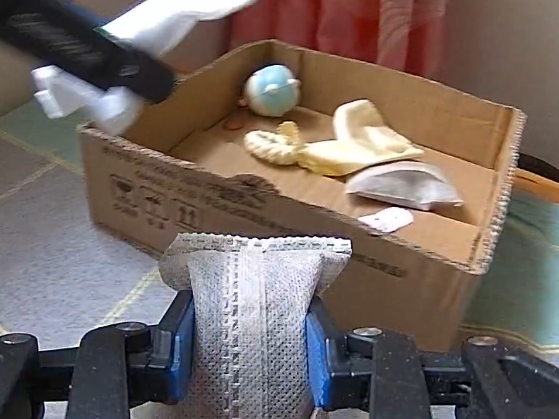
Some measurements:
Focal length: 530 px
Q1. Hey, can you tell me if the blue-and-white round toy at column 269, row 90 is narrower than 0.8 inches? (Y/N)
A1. N.

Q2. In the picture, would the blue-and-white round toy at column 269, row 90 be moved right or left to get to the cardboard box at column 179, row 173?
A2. Left.

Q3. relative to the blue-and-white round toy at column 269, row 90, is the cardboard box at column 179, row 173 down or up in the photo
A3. Down.

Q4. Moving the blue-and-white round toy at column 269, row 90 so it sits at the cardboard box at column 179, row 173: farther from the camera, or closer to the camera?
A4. Closer.

